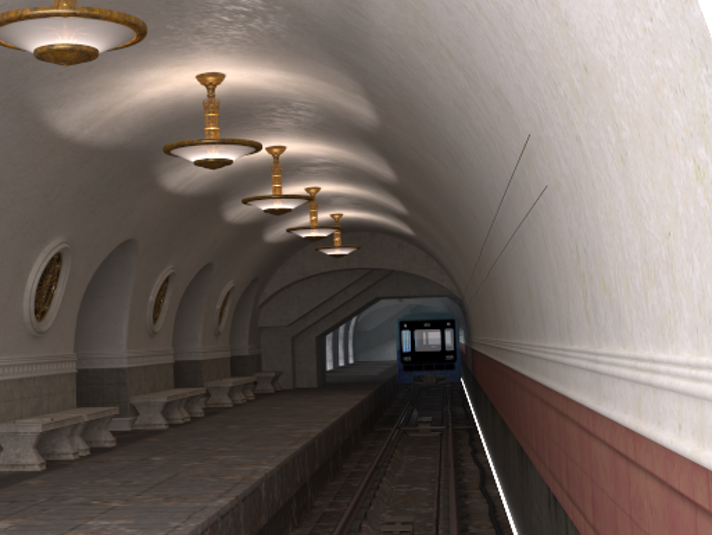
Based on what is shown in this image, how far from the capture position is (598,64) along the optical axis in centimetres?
361

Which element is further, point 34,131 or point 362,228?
point 362,228

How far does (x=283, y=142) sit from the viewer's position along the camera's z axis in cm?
1681

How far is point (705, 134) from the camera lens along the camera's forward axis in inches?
104

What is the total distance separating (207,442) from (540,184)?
10864 millimetres

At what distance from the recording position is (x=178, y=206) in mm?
18516

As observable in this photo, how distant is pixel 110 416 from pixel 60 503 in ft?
18.9

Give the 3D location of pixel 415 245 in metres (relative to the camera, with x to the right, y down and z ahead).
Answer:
(1.47, -0.55, 30.80)

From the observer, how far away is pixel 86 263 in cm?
1617

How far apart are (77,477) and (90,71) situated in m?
4.10

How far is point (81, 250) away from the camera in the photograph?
15697 millimetres

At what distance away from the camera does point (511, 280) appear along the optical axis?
33.7ft

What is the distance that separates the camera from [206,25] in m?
10.4

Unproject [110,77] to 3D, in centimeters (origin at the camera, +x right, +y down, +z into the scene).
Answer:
(-234, -181, 1159)

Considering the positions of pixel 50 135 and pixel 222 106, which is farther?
pixel 222 106

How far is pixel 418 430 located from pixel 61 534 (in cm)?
2313

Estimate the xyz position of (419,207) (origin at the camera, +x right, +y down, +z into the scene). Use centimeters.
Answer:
(99, -93, 1930)

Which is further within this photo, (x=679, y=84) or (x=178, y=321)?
(x=178, y=321)

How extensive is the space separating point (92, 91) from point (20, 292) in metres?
3.29

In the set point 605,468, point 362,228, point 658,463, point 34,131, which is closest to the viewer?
point 658,463

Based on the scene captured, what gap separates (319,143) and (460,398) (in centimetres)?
3000

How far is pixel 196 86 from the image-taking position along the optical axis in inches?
505

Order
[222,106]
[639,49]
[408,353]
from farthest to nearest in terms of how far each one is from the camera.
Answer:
[408,353] > [222,106] > [639,49]
